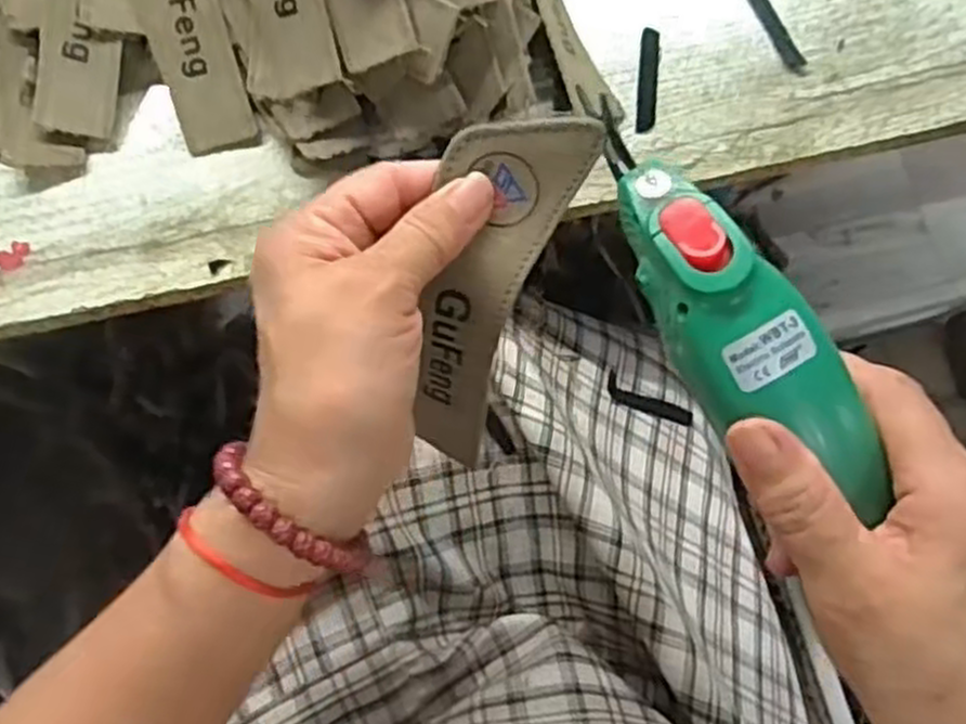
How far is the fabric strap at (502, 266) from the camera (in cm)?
30.1
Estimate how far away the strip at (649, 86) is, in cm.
42.6
